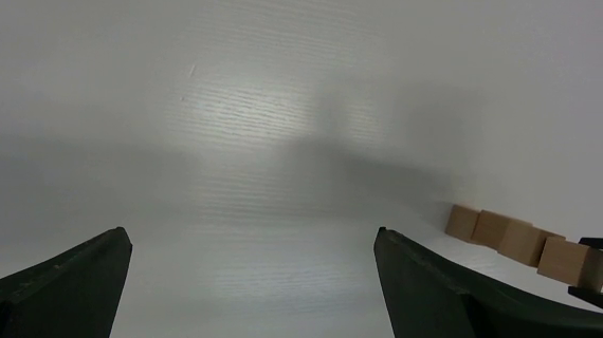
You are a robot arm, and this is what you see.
Prompt: Suppose the plain light-tan wood cube @ (573, 264) gets nudged to the right in the picture; would it end up more centred?
Response: no

Prompt: In the camera view, is neither 'the gripper is left of the wood block @ (524, 241)' nor 'the wood block @ (524, 241) is right of the gripper' false?
Response: yes

